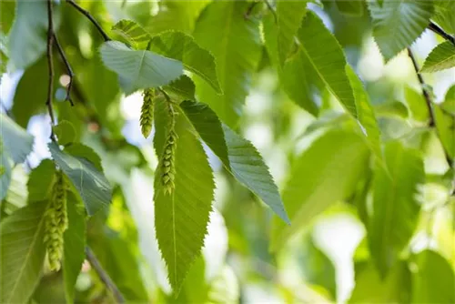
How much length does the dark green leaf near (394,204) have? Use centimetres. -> 8.6 centimetres.
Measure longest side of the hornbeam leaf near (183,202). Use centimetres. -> 8.4 centimetres.
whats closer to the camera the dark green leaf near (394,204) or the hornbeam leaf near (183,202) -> The hornbeam leaf.
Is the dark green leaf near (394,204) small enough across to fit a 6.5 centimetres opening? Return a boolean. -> True
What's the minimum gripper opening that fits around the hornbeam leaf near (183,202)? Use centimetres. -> 2.7 centimetres.
